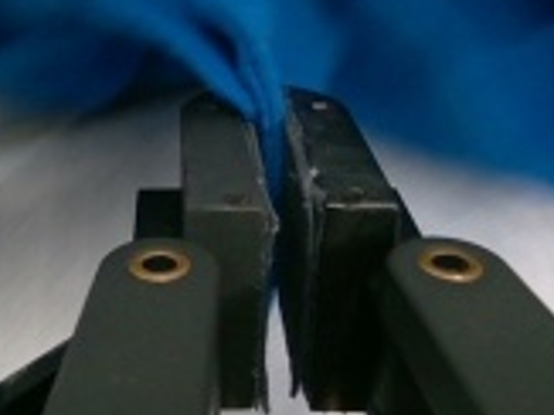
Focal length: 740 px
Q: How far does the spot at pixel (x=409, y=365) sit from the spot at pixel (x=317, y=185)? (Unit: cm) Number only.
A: 2.2
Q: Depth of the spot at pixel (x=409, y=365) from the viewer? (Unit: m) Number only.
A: 0.071
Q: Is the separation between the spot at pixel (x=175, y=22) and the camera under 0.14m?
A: yes
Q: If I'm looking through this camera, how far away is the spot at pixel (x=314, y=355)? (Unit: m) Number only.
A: 0.087
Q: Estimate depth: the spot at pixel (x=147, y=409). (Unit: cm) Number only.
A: 5.7
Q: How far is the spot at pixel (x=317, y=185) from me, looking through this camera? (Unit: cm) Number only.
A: 8.2
